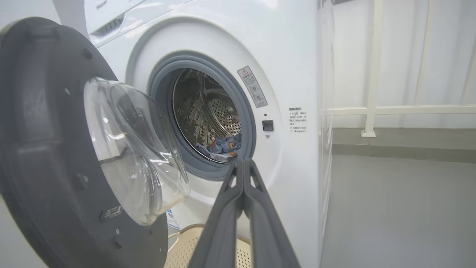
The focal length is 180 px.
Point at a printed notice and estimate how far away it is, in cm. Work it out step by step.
Location: (298, 114)
Edges: (297, 106), (298, 133)
Size in pixels = √((298 - 297)² + (133 - 106)²) = 27 px
True size ≈ 4.8 cm
Depth = focal length · true size / size in pixels = 180 · 4.8 / 27 = 32.0 cm
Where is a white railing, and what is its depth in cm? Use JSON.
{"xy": [370, 110], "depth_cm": 108.6}
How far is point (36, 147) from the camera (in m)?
0.15
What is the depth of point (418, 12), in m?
0.85
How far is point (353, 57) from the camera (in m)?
1.06
